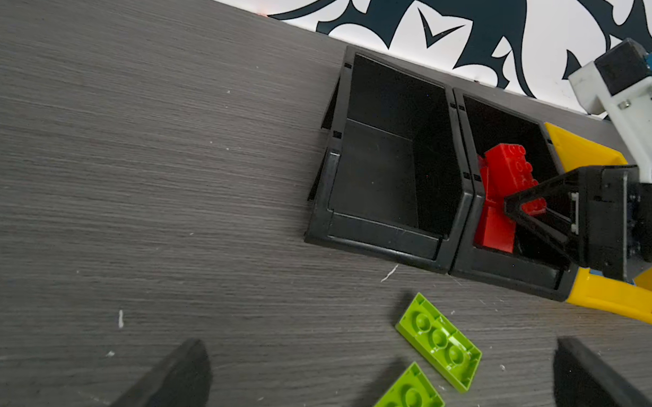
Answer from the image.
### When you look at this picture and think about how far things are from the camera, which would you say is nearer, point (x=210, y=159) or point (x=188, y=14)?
point (x=210, y=159)

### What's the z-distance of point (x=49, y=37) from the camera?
35.2 cm

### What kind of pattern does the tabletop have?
It has a streaky wood-grain pattern.

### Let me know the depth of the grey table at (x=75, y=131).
30.6 cm

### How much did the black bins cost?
The photo doesn't show what the bins cost, so I can't tell.

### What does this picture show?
A robot arm's gripper reaches into a black bin holding red toy bricks, next to an empty black bin, with lime green bricks lying on a grey wood-grain surface.

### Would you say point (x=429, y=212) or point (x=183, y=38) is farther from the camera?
point (x=183, y=38)

